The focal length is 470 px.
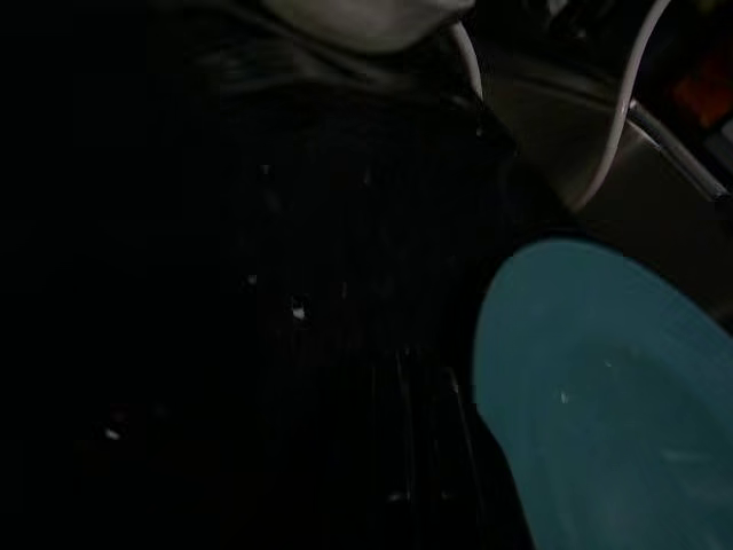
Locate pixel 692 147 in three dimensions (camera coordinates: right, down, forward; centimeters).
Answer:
(33.1, -13.1, 47.7)

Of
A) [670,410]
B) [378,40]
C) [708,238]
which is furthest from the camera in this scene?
[708,238]

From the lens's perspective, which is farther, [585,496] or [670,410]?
[670,410]

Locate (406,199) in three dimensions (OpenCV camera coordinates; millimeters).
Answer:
(14, -30, 188)

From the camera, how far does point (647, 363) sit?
0.182 metres

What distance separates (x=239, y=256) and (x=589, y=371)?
12.7 cm

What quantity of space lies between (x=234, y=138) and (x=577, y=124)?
0.400m

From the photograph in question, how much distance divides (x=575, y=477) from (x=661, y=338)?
84 millimetres

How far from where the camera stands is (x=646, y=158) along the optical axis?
18.77 inches

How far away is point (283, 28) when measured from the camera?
0.214 m

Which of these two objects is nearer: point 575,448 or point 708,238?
point 575,448

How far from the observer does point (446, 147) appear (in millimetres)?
232

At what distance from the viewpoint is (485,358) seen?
12.5cm

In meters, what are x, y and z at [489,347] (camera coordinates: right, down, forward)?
(0.033, 0.020, 0.129)

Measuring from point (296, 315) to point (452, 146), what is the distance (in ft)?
0.473

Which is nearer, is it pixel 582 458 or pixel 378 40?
pixel 582 458

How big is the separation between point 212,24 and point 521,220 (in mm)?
152

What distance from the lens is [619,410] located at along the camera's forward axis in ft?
0.536

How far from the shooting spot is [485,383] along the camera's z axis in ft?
0.399

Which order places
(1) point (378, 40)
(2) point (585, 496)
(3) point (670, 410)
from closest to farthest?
1. (2) point (585, 496)
2. (3) point (670, 410)
3. (1) point (378, 40)

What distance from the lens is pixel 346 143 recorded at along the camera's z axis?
192 mm

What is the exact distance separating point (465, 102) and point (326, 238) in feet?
0.553

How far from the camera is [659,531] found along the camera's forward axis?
0.138 meters
